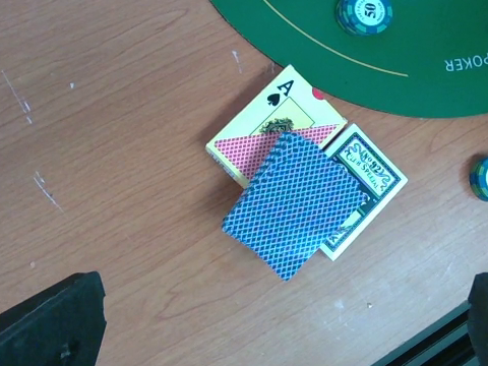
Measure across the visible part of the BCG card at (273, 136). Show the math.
Real span ≈ 9.4 cm
Edges: (232, 176), (320, 93)
Apparent span = √((320 - 232)² + (176 - 93)²) = 121 px
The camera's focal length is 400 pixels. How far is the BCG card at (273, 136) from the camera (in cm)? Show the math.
Distance from the camera = focal length · real span / apparent span = 400 · 9.4 / 121 = 31.1 cm
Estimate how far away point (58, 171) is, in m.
0.298
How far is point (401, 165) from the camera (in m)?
0.340
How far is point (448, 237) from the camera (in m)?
0.340
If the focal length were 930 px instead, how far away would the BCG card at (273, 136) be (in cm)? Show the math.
Distance from the camera = focal length · real span / apparent span = 930 · 9.4 / 121 = 72.2 cm
